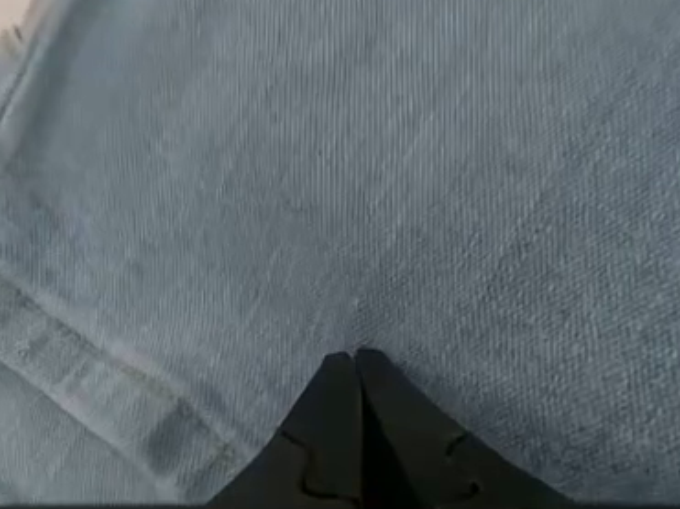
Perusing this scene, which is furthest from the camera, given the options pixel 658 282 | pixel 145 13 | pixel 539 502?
pixel 145 13

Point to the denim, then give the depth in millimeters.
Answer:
(352, 324), 112 millimeters

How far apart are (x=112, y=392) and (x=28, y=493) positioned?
30 mm

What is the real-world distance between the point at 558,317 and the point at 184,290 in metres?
0.073

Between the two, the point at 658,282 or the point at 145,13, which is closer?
the point at 658,282

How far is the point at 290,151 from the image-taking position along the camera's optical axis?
0.394ft

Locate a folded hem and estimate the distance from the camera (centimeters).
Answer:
(28, 343), 13.1 centimeters

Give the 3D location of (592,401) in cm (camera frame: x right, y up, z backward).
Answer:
(4.1, -2.4, -9.9)

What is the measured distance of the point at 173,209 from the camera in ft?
0.420

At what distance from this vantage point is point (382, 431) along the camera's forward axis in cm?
7.7

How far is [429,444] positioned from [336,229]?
0.176ft

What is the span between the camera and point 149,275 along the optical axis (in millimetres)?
127

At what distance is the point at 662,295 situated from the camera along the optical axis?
0.099 m

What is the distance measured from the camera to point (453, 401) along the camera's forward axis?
0.105 m

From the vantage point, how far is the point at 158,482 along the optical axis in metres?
0.114

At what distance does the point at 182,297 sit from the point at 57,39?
0.241 ft

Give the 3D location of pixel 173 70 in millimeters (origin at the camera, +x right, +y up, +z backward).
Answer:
(-38, 41, -133)

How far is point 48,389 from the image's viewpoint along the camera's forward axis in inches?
5.05

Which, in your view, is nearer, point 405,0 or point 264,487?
point 264,487
